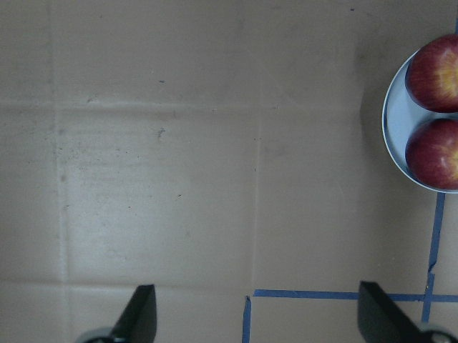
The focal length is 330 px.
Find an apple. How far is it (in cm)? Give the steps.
Location: (431, 75)
Edge pixels: (431, 41), (431, 111)
Size in the image = 111 - 41 = 70 px
Actual size ~ 7.0 cm
Depth = focal length * actual size / size in the image = 330 * 7.0 / 70 = 33.0 cm
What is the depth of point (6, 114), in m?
0.404
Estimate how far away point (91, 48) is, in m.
0.392
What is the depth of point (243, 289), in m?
0.432
